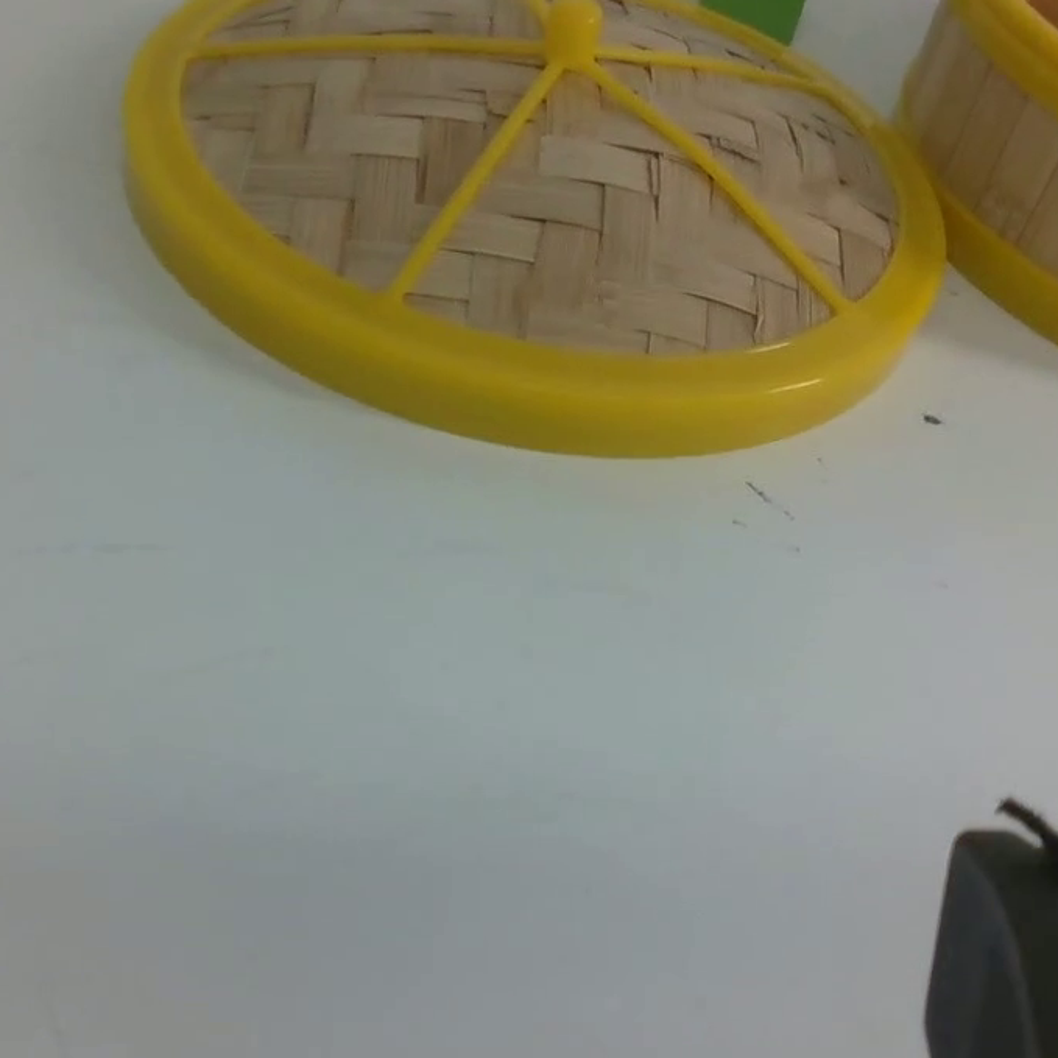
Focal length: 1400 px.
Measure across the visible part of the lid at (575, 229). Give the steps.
Physical size: about 21.2 cm
Edge pixels: (141, 229), (943, 229)
Apparent size = 943 - 141 = 802 px
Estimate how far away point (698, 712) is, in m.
0.269
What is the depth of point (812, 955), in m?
0.235
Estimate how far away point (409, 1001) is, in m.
0.216
